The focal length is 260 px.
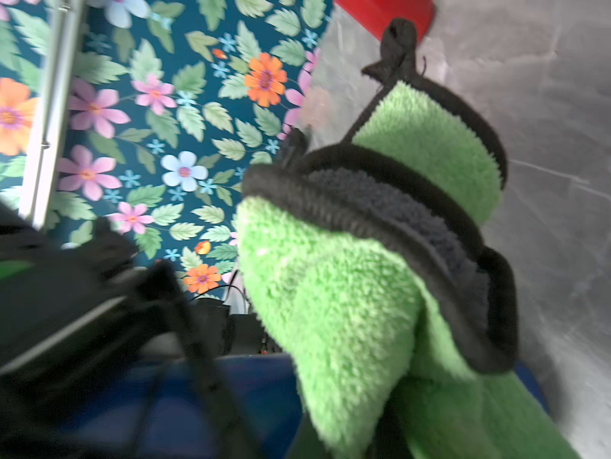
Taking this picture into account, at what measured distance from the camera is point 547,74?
0.166 meters

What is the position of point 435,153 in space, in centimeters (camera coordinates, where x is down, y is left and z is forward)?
(-2.2, -4.1, 7.6)

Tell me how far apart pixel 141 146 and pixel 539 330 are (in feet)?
2.300

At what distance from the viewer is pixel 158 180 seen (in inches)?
24.90

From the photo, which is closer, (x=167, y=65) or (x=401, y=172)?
(x=401, y=172)

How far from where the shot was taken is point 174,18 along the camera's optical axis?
517mm

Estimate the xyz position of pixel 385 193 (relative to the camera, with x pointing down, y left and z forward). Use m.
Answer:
(-0.009, -0.023, 0.068)

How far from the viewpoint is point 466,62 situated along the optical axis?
227mm

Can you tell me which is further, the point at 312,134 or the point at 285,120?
the point at 285,120

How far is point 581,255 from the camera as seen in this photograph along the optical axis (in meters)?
0.135

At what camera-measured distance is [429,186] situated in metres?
0.069

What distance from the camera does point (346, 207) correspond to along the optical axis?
0.060 meters

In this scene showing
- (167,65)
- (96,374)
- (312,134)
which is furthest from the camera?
(167,65)

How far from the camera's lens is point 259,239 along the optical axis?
0.068m

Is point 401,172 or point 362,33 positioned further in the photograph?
point 362,33

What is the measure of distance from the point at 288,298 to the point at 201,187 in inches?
25.87

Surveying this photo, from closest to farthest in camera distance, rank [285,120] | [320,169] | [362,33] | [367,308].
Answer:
[367,308], [320,169], [362,33], [285,120]

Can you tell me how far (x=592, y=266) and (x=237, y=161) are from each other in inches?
25.87

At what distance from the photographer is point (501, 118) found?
0.623 feet

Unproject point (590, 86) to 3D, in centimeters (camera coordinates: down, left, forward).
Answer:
(-8.8, -18.8, 14.3)

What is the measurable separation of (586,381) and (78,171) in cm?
78.4

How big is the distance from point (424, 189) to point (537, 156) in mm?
168

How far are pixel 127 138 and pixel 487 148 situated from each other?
674 mm
